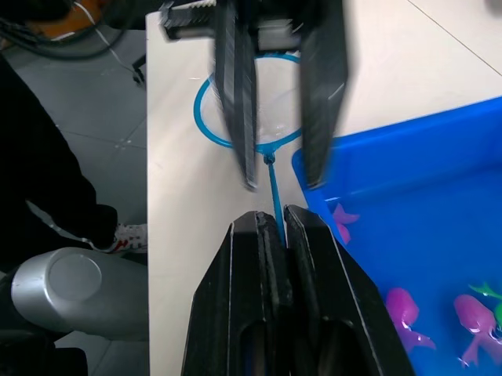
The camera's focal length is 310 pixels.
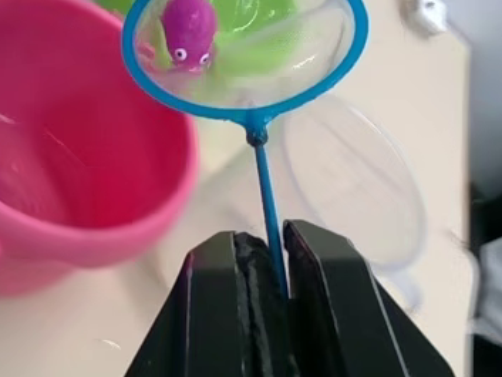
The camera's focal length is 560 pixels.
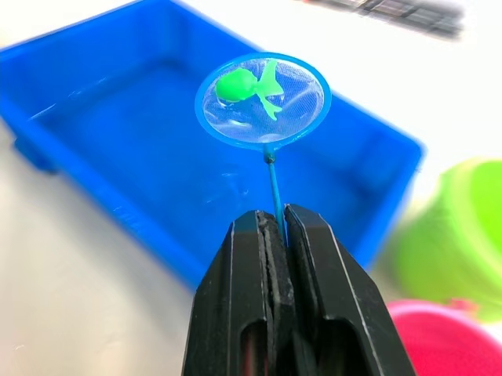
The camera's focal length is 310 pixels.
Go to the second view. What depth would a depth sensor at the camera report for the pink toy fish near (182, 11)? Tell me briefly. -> The camera is 171 mm from the pink toy fish near (182, 11).
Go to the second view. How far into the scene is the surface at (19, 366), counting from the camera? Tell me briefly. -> Around 227 mm.
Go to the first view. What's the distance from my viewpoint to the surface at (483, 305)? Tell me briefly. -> Maybe 185 mm.
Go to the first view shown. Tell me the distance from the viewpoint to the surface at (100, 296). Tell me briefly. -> The surface at (100, 296) sits about 355 mm away.
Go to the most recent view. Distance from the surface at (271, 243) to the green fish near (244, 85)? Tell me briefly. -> Approximately 129 mm.
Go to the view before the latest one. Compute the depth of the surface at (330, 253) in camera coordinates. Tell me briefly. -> Roughly 75 mm.
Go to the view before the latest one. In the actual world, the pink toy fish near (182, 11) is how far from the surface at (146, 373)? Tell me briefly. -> approx 132 mm
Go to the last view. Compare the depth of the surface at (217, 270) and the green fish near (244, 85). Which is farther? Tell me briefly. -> The green fish near (244, 85).
